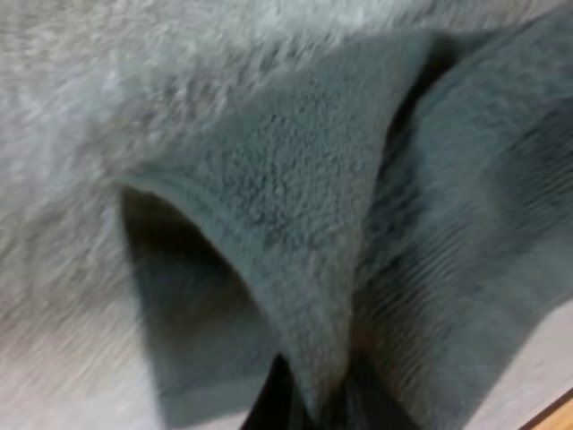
Comparing the spot at pixel 19,378 with the spot at pixel 152,271, the object at greater depth is the spot at pixel 19,378.
Measured from the camera, the spot at pixel 110,31 is 7.3 in away.
The camera sees the spot at pixel 84,205 at a depth of 7.6 in.
The spot at pixel 510,386 lies at roughly 11.1 in from the camera.
From the camera, the spot at pixel 8,279 is more distant than the spot at pixel 181,334 by 1.3 in.
Between the spot at pixel 84,205 and the spot at pixel 110,31, the distance is 2.4 in.
